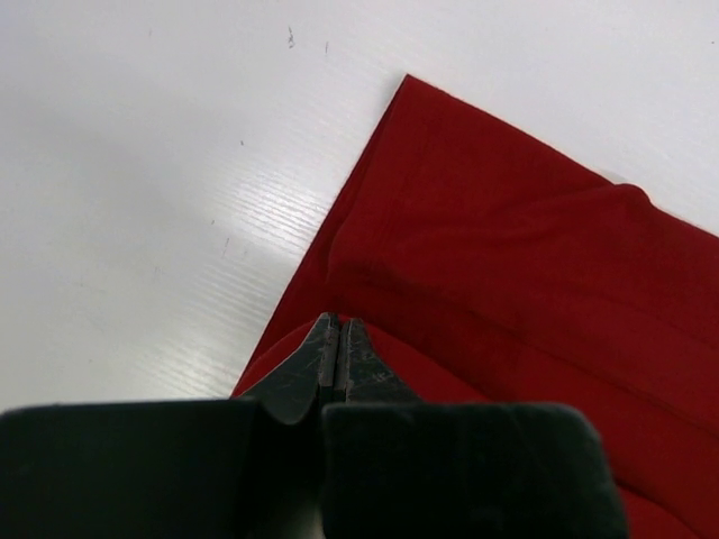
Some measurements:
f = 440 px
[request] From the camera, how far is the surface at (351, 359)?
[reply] roughly 10.1 cm
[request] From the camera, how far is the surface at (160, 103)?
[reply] roughly 23.0 cm
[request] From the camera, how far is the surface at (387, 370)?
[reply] roughly 9.7 cm
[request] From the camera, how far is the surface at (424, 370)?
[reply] roughly 23.4 cm
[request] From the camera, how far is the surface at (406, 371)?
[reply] roughly 23.2 cm
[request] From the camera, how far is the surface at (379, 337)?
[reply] roughly 23.5 cm
